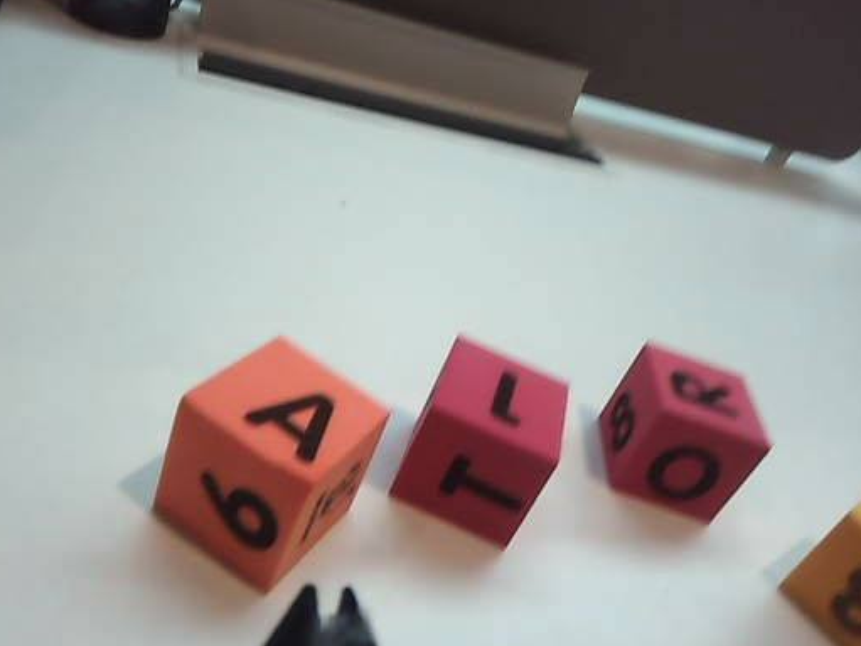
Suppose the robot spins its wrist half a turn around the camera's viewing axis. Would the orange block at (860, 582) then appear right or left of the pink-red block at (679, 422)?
Left
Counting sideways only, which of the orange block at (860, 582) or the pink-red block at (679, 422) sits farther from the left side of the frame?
The orange block
